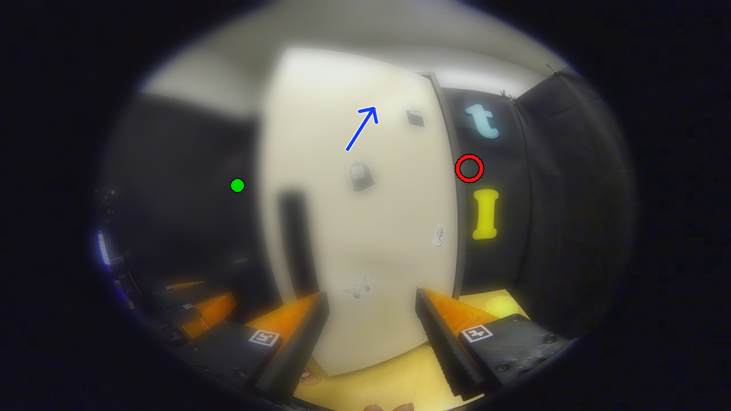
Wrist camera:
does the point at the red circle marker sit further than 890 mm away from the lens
No
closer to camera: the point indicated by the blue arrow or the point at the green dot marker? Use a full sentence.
Of the point at the green dot marker and the point indicated by the blue arrow, the one nearer the lens is the point indicated by the blue arrow.
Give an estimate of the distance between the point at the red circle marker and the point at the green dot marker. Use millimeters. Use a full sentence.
The 3D distance between the point at the red circle marker and the point at the green dot marker comes to 722 mm.
